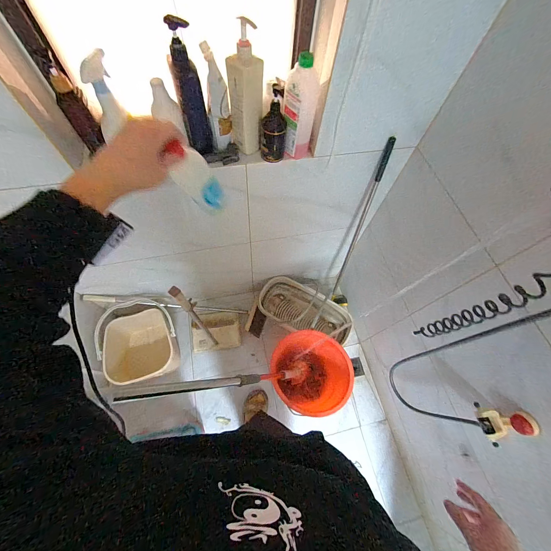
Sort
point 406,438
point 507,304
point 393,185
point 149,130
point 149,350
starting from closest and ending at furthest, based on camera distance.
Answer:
point 149,130
point 507,304
point 393,185
point 406,438
point 149,350

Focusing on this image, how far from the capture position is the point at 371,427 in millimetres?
1280

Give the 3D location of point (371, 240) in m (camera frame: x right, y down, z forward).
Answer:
(0.454, -0.163, 1.188)

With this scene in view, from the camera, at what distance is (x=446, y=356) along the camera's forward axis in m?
0.825

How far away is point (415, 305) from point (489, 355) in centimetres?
31.1

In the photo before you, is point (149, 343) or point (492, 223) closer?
point (492, 223)

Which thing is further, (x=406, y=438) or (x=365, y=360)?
(x=365, y=360)

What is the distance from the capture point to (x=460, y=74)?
0.650m

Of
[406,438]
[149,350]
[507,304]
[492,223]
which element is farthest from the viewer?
[149,350]

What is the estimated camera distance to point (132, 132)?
312mm

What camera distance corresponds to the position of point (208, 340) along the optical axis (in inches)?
54.40

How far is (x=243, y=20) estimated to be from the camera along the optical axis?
20.64 inches

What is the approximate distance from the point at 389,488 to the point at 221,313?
1182 mm

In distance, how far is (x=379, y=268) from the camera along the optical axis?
1.176 meters

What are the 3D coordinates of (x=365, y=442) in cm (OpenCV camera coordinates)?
(44.9, 84.4, 124.7)

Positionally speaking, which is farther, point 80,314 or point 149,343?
point 149,343

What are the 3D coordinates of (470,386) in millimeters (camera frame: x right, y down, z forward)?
(595, 340, 759)

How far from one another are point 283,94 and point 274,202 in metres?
0.615

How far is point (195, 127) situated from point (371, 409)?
146.8 centimetres

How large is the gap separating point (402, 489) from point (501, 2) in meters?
1.715

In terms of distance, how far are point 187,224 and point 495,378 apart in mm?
1304

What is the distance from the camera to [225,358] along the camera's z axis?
139.1 cm

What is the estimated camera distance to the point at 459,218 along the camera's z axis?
29.02 inches
